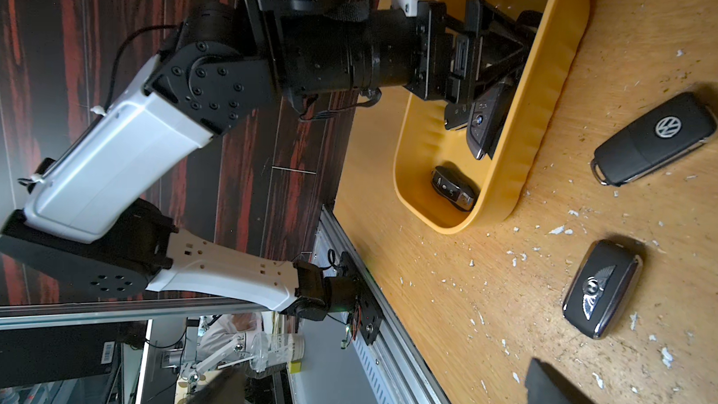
**Question:** For the fob located at <680, 125>, the stationary target, which direction must the car key located at <451, 186> be moved horizontally in the image? Format: JSON
**Answer:** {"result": "right"}

**Question:** Ignoring horizontal offset, is the fob located at <680, 125> down or up from the car key located at <451, 186> in the frame? Format: JSON
**Answer:** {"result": "up"}

**Question:** To end up at the car key located at <451, 186>, does the fob located at <680, 125> have to move farther from the camera or closer to it? Format: JSON
**Answer:** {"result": "farther"}

